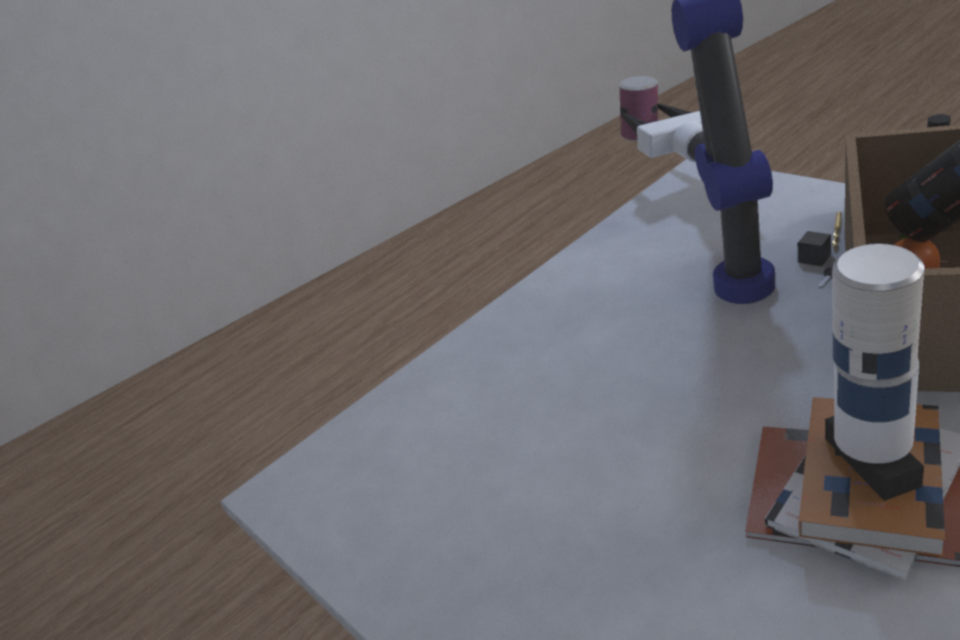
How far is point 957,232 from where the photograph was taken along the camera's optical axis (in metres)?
1.24

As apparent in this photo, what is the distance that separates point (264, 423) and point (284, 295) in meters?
0.84

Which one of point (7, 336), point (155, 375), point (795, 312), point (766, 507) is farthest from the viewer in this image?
point (155, 375)

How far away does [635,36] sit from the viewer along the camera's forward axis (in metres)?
4.06

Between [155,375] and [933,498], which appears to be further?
[155,375]

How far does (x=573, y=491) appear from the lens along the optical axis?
1007 mm

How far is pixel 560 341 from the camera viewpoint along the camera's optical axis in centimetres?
126.3

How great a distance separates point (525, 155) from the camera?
392.9 cm

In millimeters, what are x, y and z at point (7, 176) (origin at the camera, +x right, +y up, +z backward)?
(-1566, 476, -2730)

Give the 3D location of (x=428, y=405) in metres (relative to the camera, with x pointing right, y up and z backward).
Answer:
(-0.076, -0.126, -1.211)

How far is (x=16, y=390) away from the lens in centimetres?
298.4

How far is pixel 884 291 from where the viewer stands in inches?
28.06

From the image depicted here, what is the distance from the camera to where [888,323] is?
731 mm

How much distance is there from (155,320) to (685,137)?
7.882 ft

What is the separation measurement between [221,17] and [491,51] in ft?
3.91

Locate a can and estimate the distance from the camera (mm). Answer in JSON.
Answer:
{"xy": [876, 311], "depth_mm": 726}

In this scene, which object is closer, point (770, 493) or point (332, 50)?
point (770, 493)

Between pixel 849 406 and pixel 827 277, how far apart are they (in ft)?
1.56
